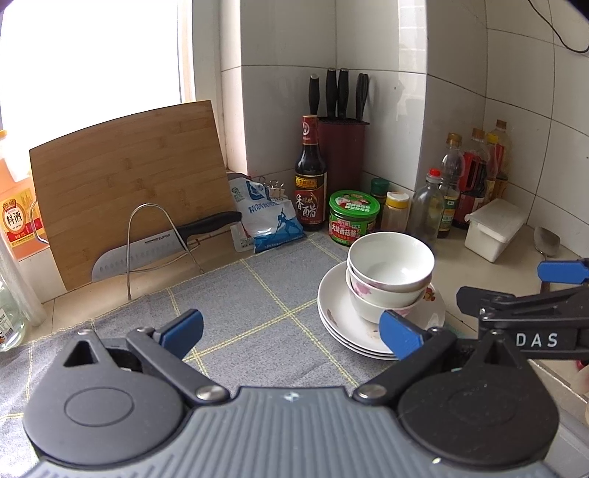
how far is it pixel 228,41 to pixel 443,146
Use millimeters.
That's roughly 526 mm.

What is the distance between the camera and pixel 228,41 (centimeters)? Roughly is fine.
Its depth is about 45 cm.

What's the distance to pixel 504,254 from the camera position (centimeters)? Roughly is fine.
52 cm, roughly.

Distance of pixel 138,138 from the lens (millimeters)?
Roughly 392 mm from the viewpoint.

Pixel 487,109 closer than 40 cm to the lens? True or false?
False

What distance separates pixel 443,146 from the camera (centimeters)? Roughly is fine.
Its depth is about 52 cm.

